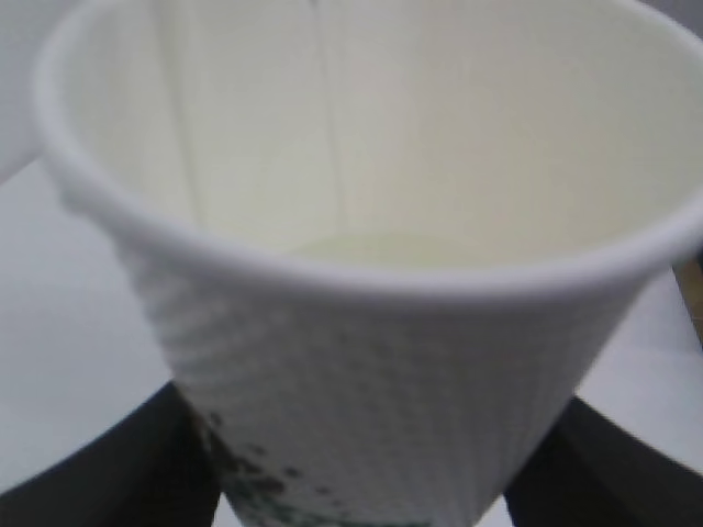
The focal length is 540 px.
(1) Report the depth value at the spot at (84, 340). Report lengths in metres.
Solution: 0.350 metres.
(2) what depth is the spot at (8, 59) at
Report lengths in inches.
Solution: 21.2 inches.
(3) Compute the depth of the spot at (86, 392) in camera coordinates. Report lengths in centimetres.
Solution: 31.8 centimetres.
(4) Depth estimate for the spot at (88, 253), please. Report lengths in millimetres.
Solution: 423 millimetres.
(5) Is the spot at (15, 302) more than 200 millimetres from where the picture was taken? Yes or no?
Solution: Yes.
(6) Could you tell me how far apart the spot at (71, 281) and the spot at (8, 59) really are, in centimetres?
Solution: 28.9 centimetres.
